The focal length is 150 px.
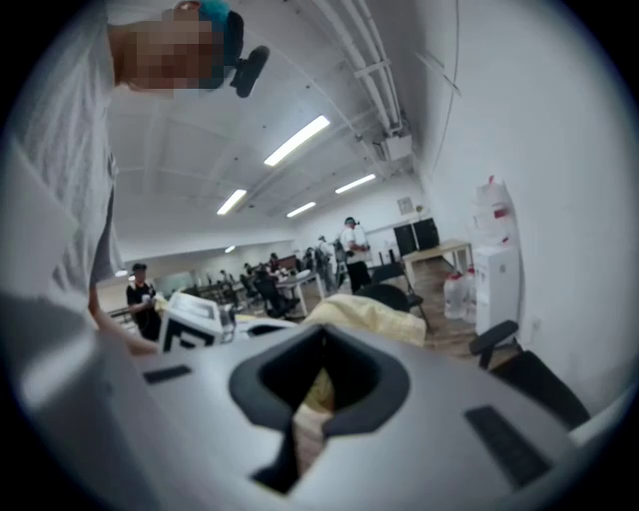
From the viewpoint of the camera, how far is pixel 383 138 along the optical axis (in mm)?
2376

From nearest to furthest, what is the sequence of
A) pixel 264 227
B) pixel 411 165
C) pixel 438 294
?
pixel 438 294 < pixel 411 165 < pixel 264 227

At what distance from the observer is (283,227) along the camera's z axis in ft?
19.295

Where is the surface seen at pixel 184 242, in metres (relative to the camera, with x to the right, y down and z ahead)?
(-4.051, -0.260, 3.456)

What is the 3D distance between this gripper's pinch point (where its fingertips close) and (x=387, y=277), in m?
1.856

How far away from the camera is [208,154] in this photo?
7.637 ft

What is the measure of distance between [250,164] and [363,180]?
117.27 inches

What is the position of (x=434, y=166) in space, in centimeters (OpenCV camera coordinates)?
(197.2, -151.4, 212.6)

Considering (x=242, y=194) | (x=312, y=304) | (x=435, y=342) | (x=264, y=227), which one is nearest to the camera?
(x=435, y=342)

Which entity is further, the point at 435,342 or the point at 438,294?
the point at 438,294

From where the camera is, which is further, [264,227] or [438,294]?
[264,227]

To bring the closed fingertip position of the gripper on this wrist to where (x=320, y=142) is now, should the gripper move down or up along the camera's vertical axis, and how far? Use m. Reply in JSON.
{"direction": "up", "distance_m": 2.398}

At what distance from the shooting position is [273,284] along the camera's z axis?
220.6cm

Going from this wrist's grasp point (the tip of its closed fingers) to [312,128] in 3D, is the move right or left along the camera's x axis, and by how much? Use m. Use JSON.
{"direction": "left", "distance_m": 0.155}

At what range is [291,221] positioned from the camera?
19.712 feet

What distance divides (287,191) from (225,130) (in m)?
2.860

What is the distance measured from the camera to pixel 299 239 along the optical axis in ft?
19.712

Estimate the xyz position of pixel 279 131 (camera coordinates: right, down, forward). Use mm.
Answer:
(-865, -2307, 2397)

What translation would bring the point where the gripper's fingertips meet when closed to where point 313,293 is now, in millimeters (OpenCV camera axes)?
(-317, 1213, 4233)

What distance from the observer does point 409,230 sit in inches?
87.84

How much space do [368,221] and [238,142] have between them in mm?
4325

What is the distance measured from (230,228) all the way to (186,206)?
1.574m

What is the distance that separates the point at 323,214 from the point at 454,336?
5101 millimetres

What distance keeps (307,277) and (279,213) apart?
4.000m

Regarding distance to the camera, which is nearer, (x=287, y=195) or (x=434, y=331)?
(x=434, y=331)

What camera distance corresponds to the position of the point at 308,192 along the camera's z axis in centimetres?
509.4

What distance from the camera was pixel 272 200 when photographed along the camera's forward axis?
16.860 feet
